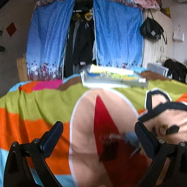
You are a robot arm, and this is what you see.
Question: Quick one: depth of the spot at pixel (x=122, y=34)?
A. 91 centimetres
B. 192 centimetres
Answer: A

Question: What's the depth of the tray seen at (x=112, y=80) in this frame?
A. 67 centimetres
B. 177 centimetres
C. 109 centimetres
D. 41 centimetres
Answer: D

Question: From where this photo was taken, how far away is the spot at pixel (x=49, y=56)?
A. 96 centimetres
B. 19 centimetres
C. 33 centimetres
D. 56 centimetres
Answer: A

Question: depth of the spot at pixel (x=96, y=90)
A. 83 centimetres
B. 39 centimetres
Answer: B

